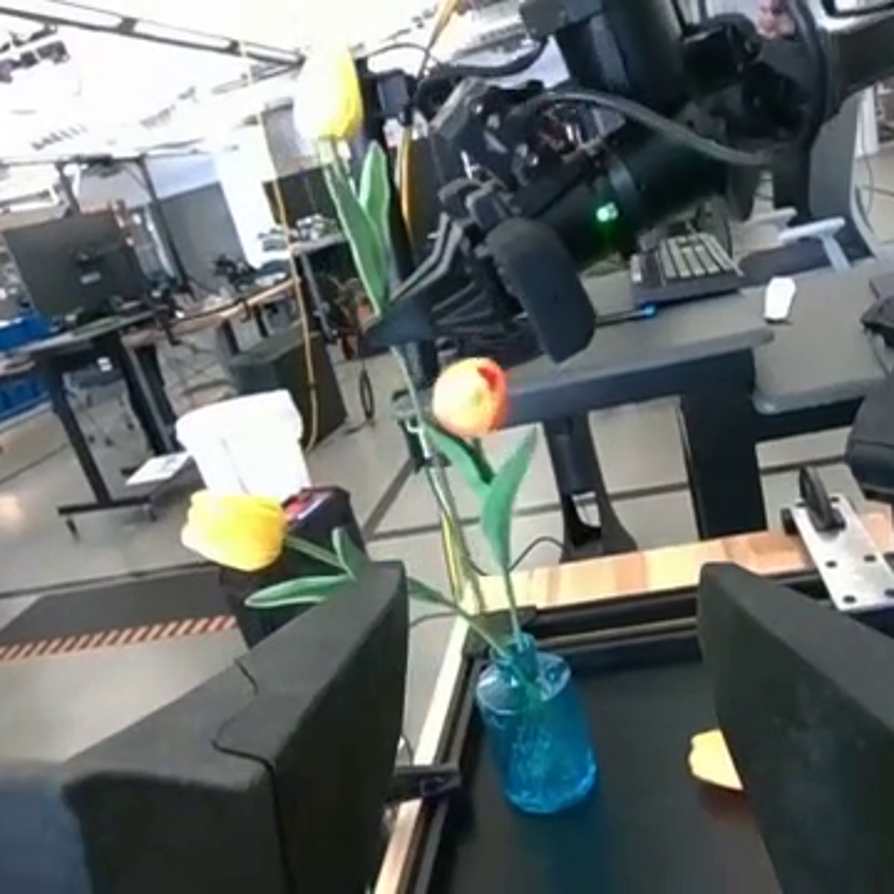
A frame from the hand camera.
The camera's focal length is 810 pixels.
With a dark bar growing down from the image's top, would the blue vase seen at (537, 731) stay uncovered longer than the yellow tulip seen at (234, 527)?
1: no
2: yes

2: yes

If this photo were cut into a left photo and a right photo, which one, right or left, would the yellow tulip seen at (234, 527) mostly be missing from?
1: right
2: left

1: right

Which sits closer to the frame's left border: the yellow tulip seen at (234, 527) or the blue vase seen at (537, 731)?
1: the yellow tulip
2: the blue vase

1: the yellow tulip

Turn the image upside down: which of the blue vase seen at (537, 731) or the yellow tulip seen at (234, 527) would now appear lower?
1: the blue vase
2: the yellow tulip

2: the yellow tulip

